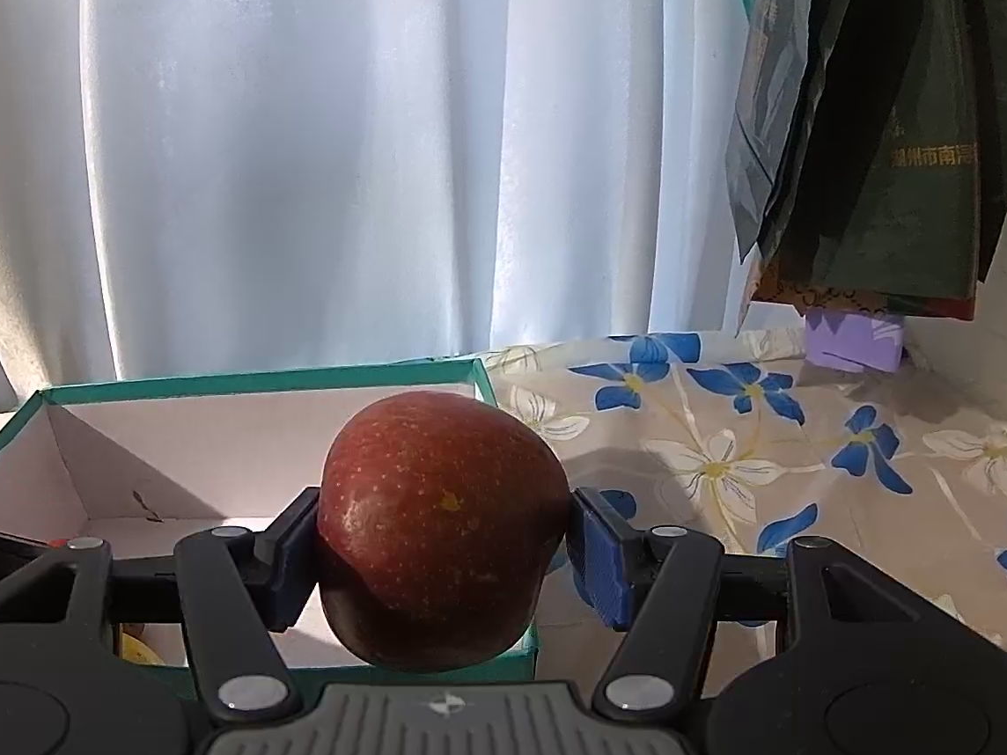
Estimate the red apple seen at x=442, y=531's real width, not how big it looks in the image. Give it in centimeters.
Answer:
4.5 cm
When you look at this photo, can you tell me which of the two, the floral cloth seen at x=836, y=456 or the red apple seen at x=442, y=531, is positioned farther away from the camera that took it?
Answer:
The floral cloth
